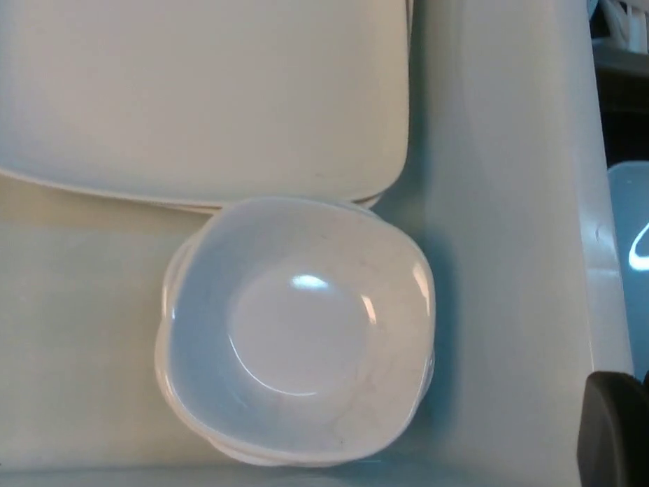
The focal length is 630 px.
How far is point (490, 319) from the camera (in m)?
0.32
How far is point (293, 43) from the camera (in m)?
0.38
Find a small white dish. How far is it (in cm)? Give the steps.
Position in the image: (294, 341)
Endpoints: (167, 311), (431, 353)
Apparent span = √((431 − 167)² + (353 − 311)²) = 267 px
Real span ≈ 12.6 cm
Distance from the camera = focal length × real span / apparent span = 630 × 12.6 / 267 = 29.7 cm
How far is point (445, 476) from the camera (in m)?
0.32
